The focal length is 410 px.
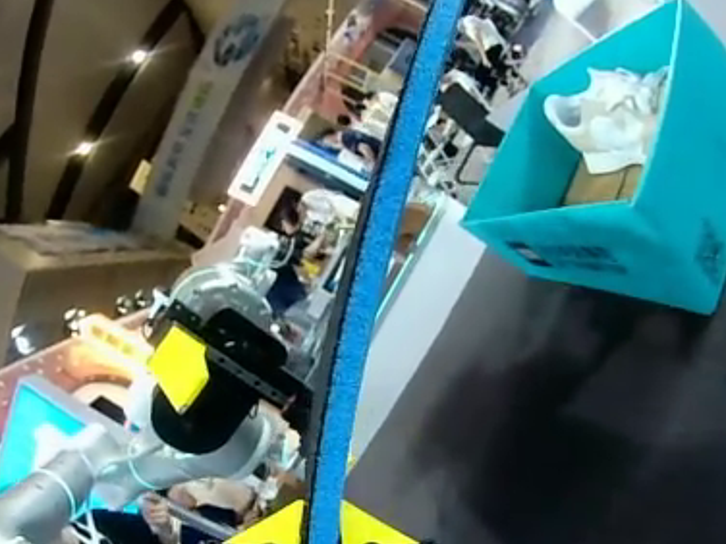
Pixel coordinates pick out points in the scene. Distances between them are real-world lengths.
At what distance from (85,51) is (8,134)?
1.60 meters

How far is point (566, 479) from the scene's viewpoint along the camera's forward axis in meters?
0.32

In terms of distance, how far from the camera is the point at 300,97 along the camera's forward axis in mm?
6395

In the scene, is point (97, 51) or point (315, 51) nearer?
point (97, 51)

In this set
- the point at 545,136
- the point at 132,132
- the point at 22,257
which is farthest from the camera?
the point at 132,132

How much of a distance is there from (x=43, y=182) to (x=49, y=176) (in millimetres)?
130

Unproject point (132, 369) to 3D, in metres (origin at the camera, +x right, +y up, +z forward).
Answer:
(-2.859, -1.116, 4.356)

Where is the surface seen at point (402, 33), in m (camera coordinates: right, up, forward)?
(0.737, 4.007, 5.918)

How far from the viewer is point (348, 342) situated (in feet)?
0.22

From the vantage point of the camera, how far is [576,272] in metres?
0.44

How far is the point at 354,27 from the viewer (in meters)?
5.94

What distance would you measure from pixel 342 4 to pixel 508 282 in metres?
6.64

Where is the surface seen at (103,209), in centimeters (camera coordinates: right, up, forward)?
(-461.6, 136.7, 627.8)

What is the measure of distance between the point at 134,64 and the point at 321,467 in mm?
7282

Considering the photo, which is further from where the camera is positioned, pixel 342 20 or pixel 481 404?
pixel 342 20

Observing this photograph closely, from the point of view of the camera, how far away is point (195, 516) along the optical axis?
4.069 ft

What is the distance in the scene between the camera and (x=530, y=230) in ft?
1.38

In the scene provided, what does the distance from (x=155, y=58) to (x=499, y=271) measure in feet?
23.34

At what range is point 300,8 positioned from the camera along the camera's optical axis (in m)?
5.73

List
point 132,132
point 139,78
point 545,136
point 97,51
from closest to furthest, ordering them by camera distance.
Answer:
1. point 545,136
2. point 97,51
3. point 139,78
4. point 132,132

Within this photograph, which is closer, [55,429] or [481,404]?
[481,404]

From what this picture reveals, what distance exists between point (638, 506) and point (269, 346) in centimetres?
31.7

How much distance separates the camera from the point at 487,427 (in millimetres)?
490
